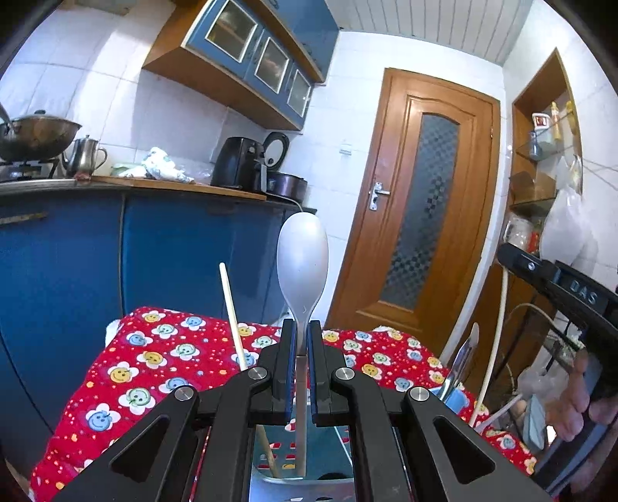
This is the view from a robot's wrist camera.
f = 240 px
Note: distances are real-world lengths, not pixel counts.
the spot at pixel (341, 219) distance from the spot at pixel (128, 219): 1.25 m
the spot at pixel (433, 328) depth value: 1.37 m
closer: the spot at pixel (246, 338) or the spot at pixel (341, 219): the spot at pixel (246, 338)
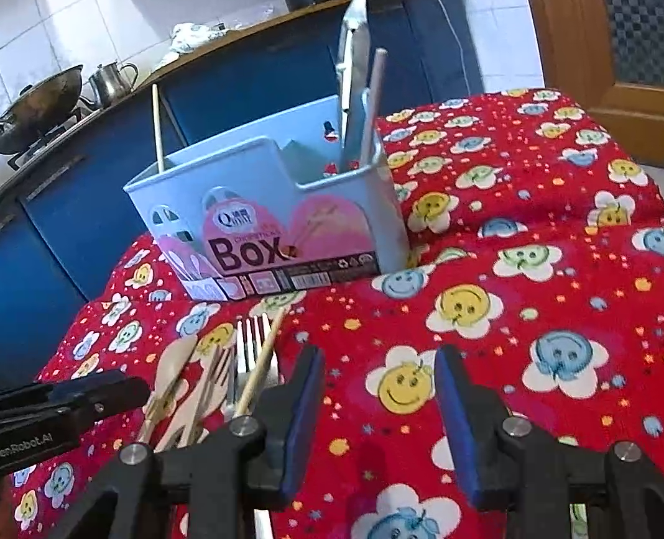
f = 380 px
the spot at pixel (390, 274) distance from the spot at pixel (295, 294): 0.07 m
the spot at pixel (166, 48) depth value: 1.07 m
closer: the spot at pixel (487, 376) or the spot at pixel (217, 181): the spot at pixel (487, 376)
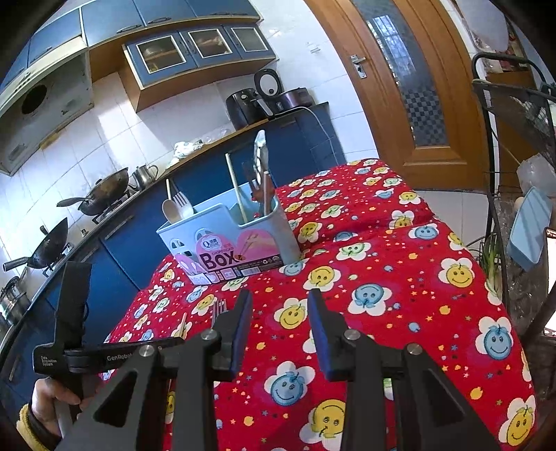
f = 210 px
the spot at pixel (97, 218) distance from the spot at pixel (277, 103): 1.35 m
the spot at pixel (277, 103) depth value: 1.30 m
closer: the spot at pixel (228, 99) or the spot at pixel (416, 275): the spot at pixel (416, 275)
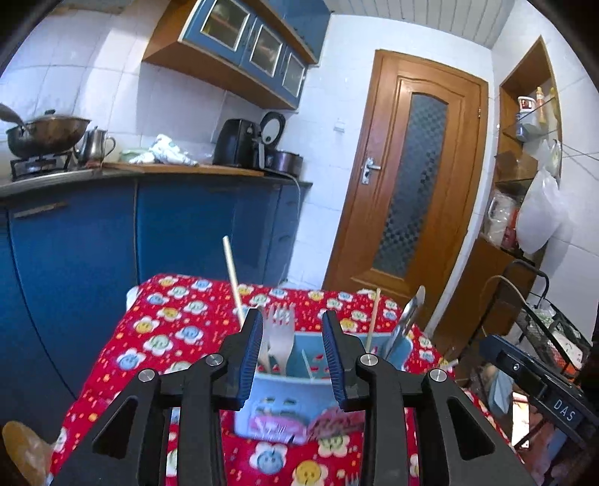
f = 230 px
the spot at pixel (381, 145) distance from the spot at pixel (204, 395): 1.56 m
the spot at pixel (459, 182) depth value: 1.16 m
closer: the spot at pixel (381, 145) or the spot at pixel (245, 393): the spot at pixel (245, 393)
